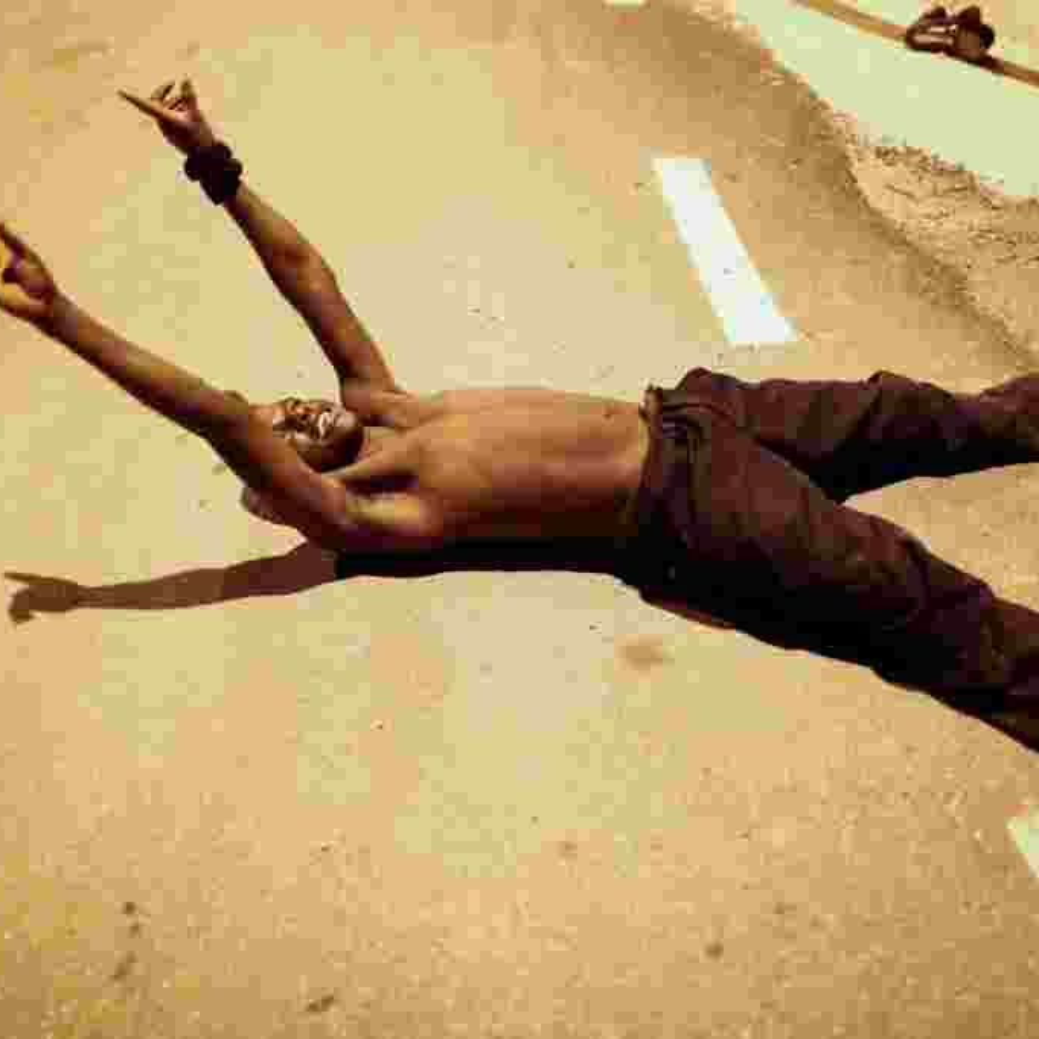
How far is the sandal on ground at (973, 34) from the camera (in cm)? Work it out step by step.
Endpoints: (974, 4), (974, 63)
True size ~ 24.6 cm
Apparent size = 63 - 4 = 59 px
Focal length ~ 1060 px
Depth = focal length * true size / apparent size = 1060 * 24.6 / 59 = 442.0 cm
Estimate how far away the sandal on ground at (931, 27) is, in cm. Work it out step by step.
Endpoints: (902, 34), (951, 33)
True size ~ 20.5 cm
Apparent size = sqrt((951 - 902)**2 + (34 - 33)**2) = 49 px
Depth = focal length * true size / apparent size = 1060 * 20.5 / 49 = 443.5 cm
